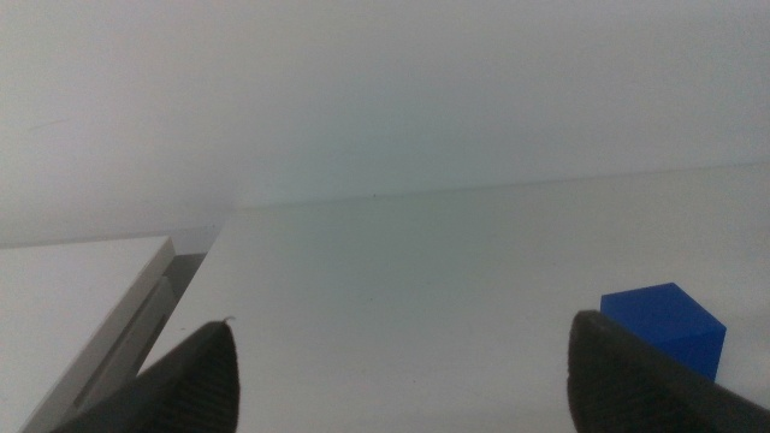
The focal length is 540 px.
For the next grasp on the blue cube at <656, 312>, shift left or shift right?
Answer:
right
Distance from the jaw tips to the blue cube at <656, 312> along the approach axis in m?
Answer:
0.190
